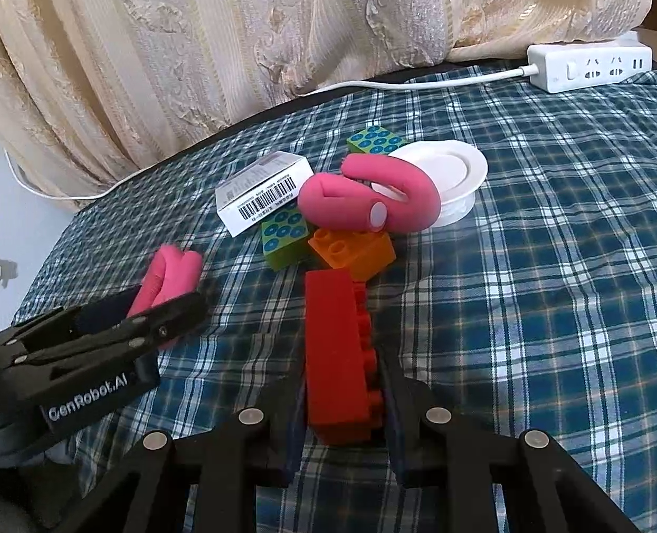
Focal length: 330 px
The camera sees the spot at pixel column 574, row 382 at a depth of 3.5 inches.
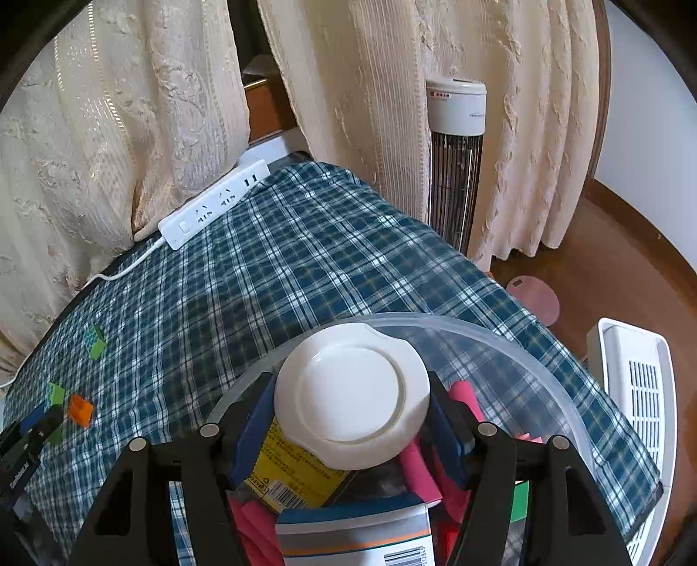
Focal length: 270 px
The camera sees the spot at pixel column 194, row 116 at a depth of 8.4 inches.
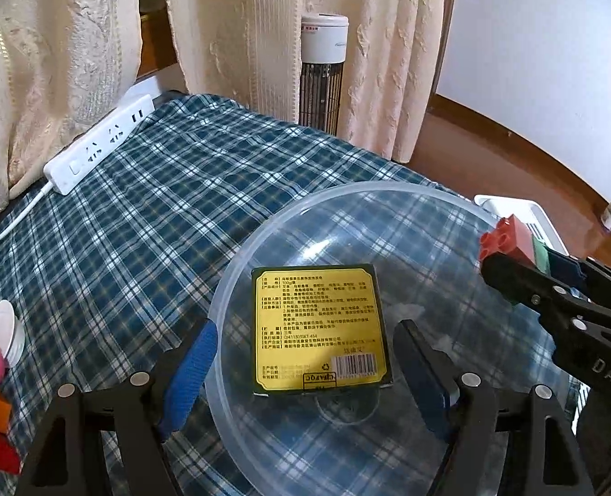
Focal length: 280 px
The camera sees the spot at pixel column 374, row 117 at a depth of 40.8 inches.
